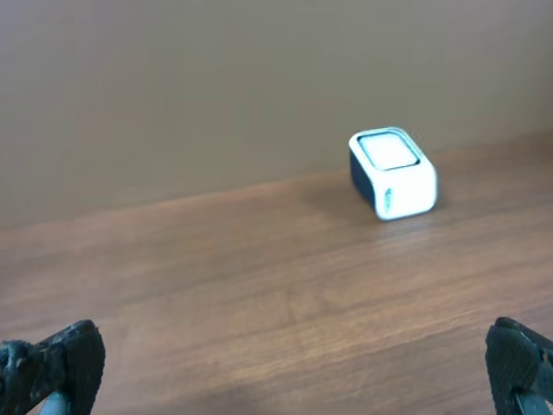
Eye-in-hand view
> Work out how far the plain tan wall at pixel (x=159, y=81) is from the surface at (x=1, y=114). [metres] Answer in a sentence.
distance from the plain tan wall at pixel (x=159, y=81) to the surface at (x=1, y=114) is roughly 0.214 metres
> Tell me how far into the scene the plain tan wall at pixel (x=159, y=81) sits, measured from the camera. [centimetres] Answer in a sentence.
The estimated depth of the plain tan wall at pixel (x=159, y=81) from the camera is 54.4 centimetres.
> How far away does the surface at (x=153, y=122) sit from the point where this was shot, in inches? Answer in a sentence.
The camera is separated from the surface at (x=153, y=122) by 22.4 inches.
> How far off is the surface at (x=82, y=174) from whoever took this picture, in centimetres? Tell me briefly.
The depth of the surface at (x=82, y=174) is 58.2 centimetres.
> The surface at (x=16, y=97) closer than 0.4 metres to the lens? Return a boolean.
false
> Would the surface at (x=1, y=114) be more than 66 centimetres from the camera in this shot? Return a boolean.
false
